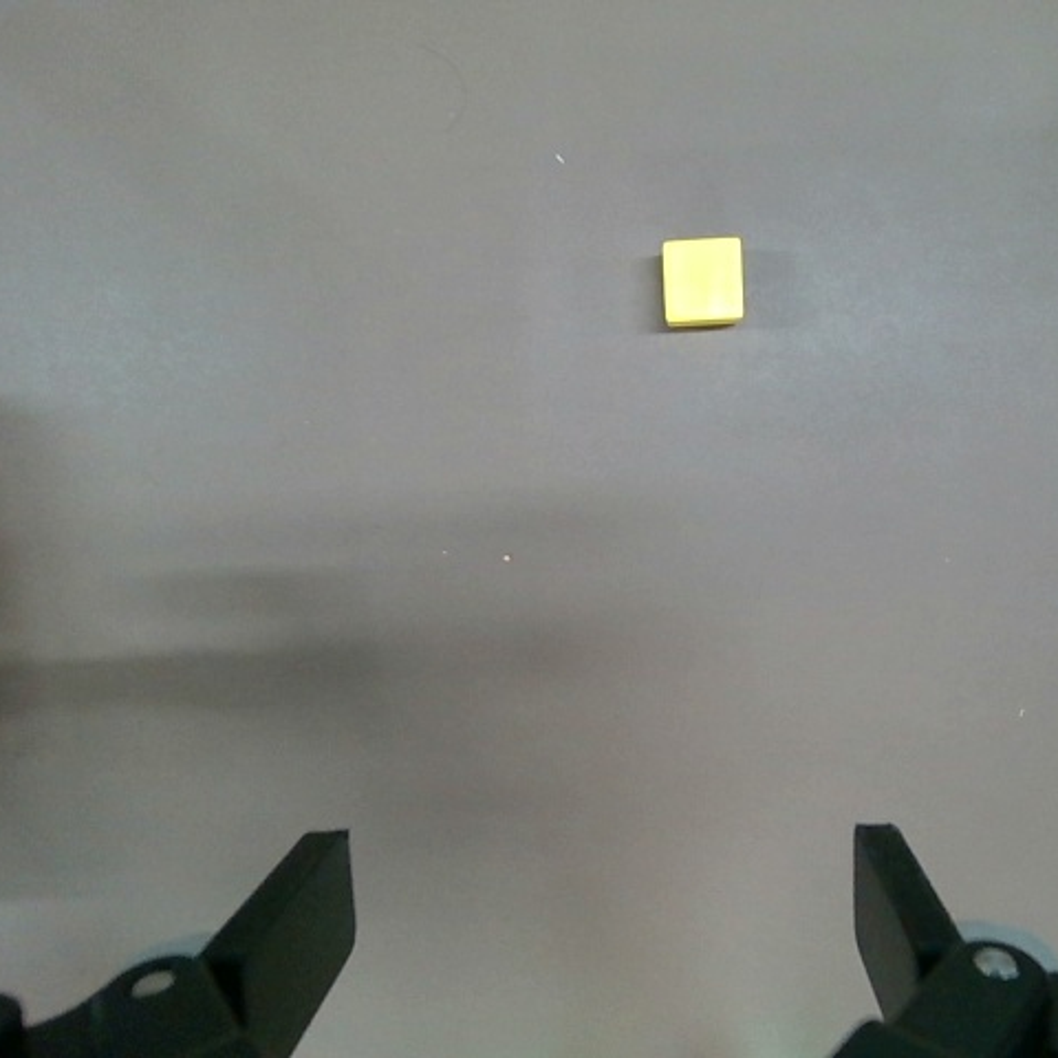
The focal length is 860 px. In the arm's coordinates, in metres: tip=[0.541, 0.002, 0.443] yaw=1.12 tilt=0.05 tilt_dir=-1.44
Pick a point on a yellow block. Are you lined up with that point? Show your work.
Yellow block: at (702, 270)
Going straight down, the gripper lands at: (664, 525)
Offset right in the image ≈ 0.027 m
Offset up in the image ≈ 0.170 m
Image right, in the arm's axes = (cos(yaw), sin(yaw)) = (cos(1.12), sin(1.12)) = (0.436, 0.900)
Image up, in the arm's axes = (-sin(yaw), cos(yaw)) = (-0.900, 0.436)
Move = offset right × image right + offset up × image up = 0.027 × (0.436, 0.900) + 0.170 × (-0.900, 0.436) = (-0.141, 0.098) m
Goal = tip + move = (0.541, 0.002) + (-0.141, 0.098) = (0.400, 0.100) m
Distance to move = √((-0.141)² + 0.098²) = 0.172 m
Lined up (within 0.02 m)? 0.172 ≥ 0.02, so no
